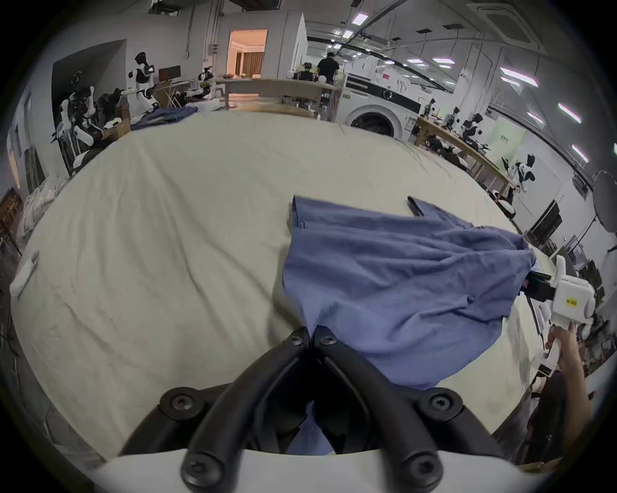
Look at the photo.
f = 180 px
Query: Give me the depth of the spot at pixel [411, 238]. Measure in cm. Leave out the unit.
Result: 25.1
Query: How much is the distance from the spot at pixel [379, 158] to the spot at pixel [303, 226], in cm? Leave out the unit.
Result: 43.2
Query: Say the depth of the spot at pixel [377, 249]. Measure in cm. Leave out the unit.
Result: 21.6
Query: Quick one: the spot at pixel [379, 158] nearer the lens than the spot at pixel [269, 263]? True or false?
Result: False.
Query: Give me the range from the camera to the spot at pixel [184, 318]. Measure in cm. Leave out the unit.
Result: 14.6
